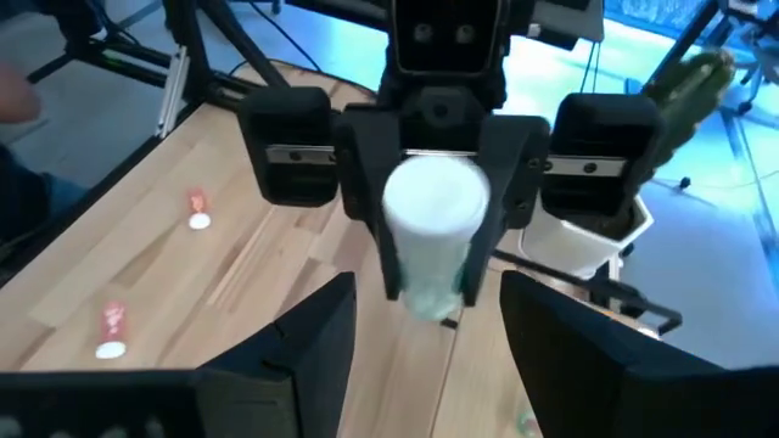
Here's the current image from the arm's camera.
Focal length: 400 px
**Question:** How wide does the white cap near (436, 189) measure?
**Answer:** The white cap near (436, 189) is roughly 2.6 cm across.

